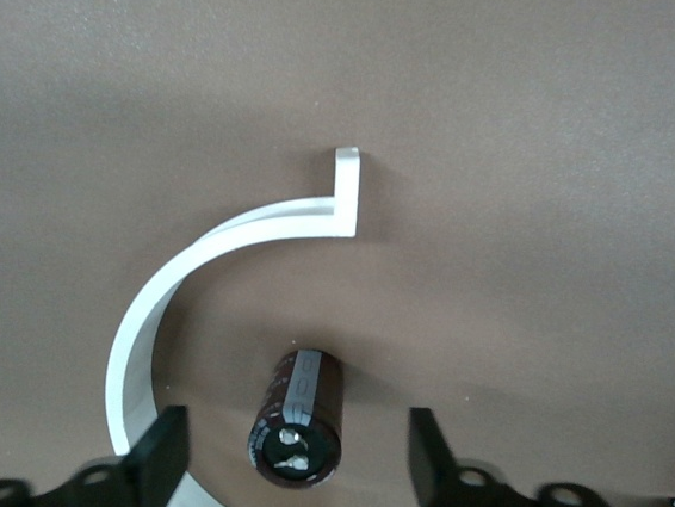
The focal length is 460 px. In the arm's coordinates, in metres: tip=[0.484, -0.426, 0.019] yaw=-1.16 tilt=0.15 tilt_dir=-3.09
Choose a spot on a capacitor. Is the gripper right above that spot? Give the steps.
Capacitor: pixel (299, 419)
Where the gripper would land: (298, 441)
Offset right in the picture ≈ 0.003 m
Offset up in the picture ≈ 0.019 m
Picture right, in the arm's axes = (cos(yaw), sin(yaw)) = (cos(-1.16), sin(-1.16)) = (0.399, -0.917)
Picture up, in the arm's axes = (-sin(yaw), cos(yaw)) = (0.917, 0.399)
Move = offset right × picture right + offset up × picture up = 0.003 × (0.399, -0.917) + 0.019 × (0.917, 0.399) = (0.019, 0.005) m
New position = tip + move = (0.484, -0.426) + (0.019, 0.005) = (0.503, -0.421) m
Length of the move = √(0.019² + 0.005²) = 0.01965 m
Lined up (within 0.02 m)? 0.01965 < 0.02, so yes
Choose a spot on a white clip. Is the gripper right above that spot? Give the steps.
White clip: pixel (172, 286)
Where the gripper would land: (298, 441)
Offset right in the picture ≈ -0.042 m
Offset up in the picture ≈ 0.056 m
Picture right, in the arm's axes = (cos(yaw), sin(yaw)) = (cos(-1.16), sin(-1.16)) = (0.399, -0.917)
Picture up, in the arm's axes = (-sin(yaw), cos(yaw)) = (0.917, 0.399)
Move = offset right × picture right + offset up × picture up = -0.042 × (0.399, -0.917) + 0.056 × (0.917, 0.399) = (0.035, 0.061) m
New position = tip + move = (0.484, -0.426) + (0.035, 0.061) = (0.519, -0.365) m
Length of the move = √(0.035² + 0.061²) = 0.070 m
Lined up (within 0.02 m)? 0.070 ≥ 0.02, so no
